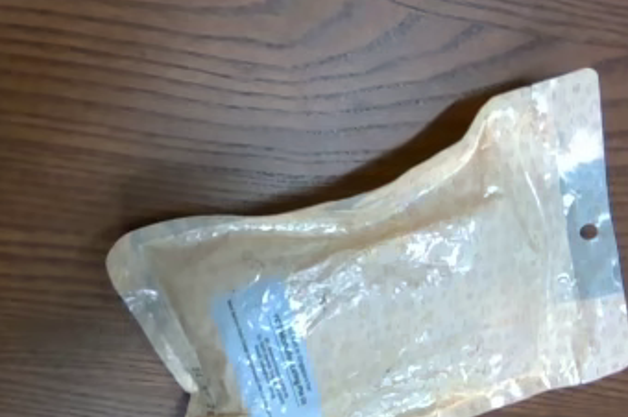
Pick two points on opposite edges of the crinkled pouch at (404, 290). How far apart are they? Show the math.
Physical span ≈ 22.0 cm
Endpoints: (175, 376), (608, 215)
Apparent span = √((608 − 175)² + (376 − 215)²) = 462 px
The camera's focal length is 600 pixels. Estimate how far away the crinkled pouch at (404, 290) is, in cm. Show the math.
Depth = focal length × physical span / apparent span = 600 × 22.0 / 462 = 28.6 cm
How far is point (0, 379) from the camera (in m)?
0.288
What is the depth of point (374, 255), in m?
0.261
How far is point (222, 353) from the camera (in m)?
0.259
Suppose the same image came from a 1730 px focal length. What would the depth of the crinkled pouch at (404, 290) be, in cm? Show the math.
Depth = focal length × physical span / apparent span = 1730 × 22.0 / 462 = 82.4 cm
